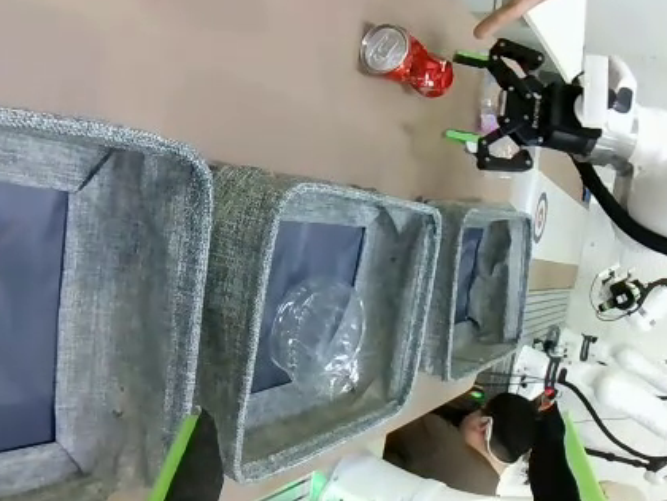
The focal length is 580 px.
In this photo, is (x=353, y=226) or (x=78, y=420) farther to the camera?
(x=353, y=226)

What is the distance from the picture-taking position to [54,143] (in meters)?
0.297

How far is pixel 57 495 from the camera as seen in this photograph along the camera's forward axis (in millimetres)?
315

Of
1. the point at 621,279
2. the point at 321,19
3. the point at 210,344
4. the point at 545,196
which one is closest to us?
the point at 210,344

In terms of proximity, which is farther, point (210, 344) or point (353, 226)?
point (353, 226)

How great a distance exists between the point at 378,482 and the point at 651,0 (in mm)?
2660

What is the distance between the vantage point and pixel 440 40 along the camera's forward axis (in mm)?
690

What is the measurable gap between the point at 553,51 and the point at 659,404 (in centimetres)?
123.7

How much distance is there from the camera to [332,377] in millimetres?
545

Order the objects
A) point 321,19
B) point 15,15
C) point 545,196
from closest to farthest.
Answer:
point 15,15
point 321,19
point 545,196

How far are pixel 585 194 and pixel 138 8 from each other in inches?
101.55

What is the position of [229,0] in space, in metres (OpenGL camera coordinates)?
(-0.078, 0.186, -0.398)

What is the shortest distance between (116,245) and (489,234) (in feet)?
2.210

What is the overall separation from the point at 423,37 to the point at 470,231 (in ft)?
1.033

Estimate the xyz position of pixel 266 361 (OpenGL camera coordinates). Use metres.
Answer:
(-0.060, -0.098, -0.503)

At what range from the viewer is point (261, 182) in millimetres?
385

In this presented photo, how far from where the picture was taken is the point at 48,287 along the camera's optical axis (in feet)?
1.034

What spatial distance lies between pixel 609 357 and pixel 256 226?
2.332m

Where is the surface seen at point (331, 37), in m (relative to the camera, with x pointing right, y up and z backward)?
(-0.003, 0.196, -0.507)

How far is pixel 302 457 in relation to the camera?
1.480ft

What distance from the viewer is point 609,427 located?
1.987 m

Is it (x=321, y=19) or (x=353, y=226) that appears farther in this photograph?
(x=353, y=226)

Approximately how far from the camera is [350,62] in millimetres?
538
